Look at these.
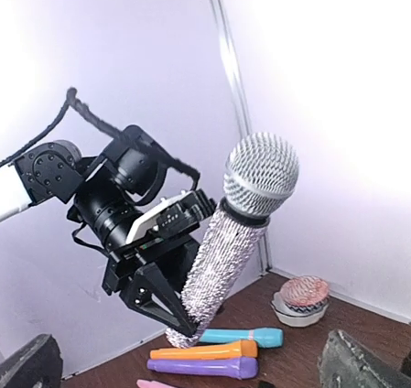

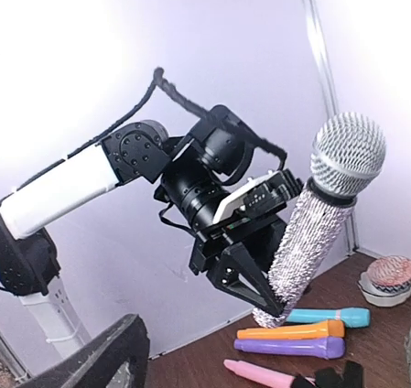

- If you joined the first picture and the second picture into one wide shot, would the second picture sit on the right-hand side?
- No
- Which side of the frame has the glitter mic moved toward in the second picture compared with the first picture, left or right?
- Right
